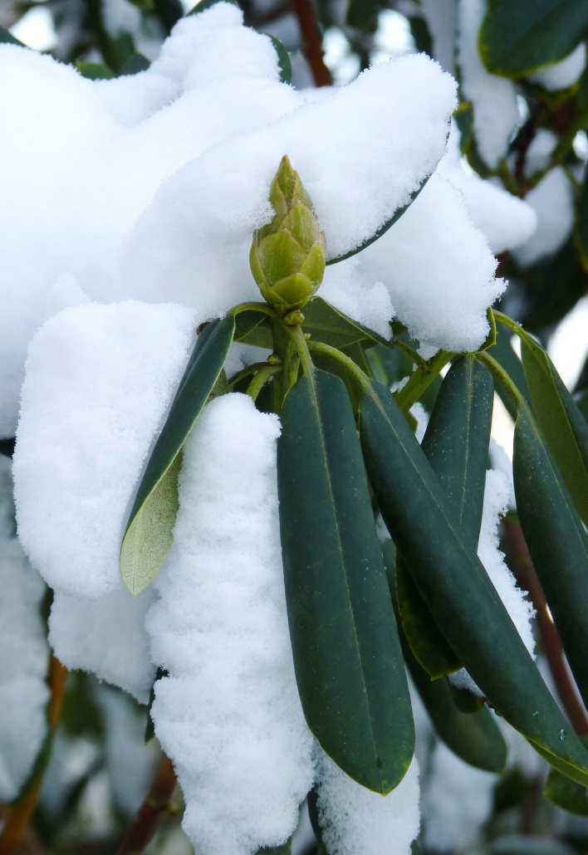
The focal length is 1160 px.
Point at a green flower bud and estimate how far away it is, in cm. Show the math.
Position in the image: (288, 246)
Edge pixels: (285, 314), (286, 157)
Span in pixels = sqrt((286 - 285)**2 + (314 - 157)**2) = 157 px
Actual span ~ 3.9 cm
Depth = focal length * actual span / span in pixels = 1160 * 3.9 / 157 = 28.8 cm
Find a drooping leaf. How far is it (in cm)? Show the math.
Position in the image: (339, 589)
Edge pixels: (305, 377), (376, 791)
Span in pixels = sqrt((376 - 305)**2 + (791 - 377)**2) = 420 px
Actual span ~ 9.7 cm
Depth = focal length * actual span / span in pixels = 1160 * 9.7 / 420 = 26.8 cm
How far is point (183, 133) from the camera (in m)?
0.363
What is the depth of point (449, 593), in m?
0.277
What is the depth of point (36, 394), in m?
0.283
